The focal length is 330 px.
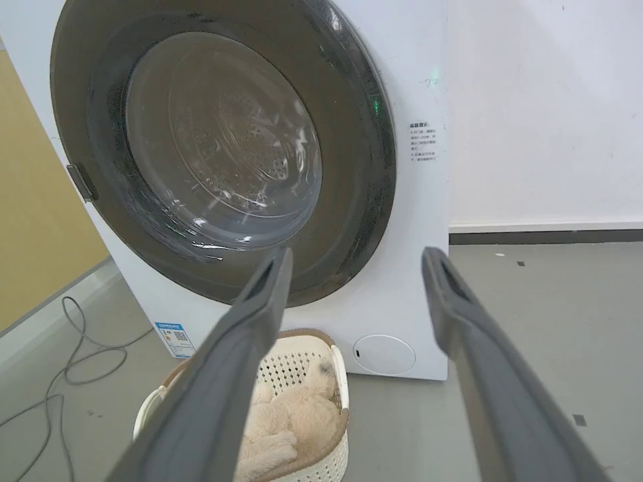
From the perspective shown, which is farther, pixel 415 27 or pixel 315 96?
pixel 315 96

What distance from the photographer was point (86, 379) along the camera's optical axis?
826mm

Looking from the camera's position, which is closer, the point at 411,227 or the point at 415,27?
the point at 415,27

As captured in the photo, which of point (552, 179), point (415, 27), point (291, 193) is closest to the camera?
point (415, 27)

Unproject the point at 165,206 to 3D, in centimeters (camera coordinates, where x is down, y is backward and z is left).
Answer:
(-5.7, -56.3, 25.8)

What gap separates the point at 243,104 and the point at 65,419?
782 mm

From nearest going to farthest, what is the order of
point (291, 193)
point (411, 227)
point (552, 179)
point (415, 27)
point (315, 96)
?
point (415, 27) < point (315, 96) < point (411, 227) < point (291, 193) < point (552, 179)

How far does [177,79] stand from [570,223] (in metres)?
0.997

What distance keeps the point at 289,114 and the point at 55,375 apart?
0.913 meters

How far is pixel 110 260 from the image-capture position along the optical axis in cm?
122.1

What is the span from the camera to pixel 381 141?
35.1 cm

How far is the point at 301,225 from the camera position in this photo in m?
0.507

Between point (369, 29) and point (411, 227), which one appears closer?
point (369, 29)

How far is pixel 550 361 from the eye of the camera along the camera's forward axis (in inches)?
23.87

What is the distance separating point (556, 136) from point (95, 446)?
4.056 feet

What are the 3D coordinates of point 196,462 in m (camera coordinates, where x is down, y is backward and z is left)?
(0.036, -0.054, 0.020)

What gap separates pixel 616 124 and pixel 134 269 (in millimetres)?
1126

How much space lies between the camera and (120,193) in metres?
0.532

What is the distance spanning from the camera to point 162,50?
0.430 metres

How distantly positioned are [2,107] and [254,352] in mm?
1265

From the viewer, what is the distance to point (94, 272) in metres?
1.177

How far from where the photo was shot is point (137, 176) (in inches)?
21.12

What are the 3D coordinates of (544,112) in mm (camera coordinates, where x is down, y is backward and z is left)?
(-317, -743, -546)
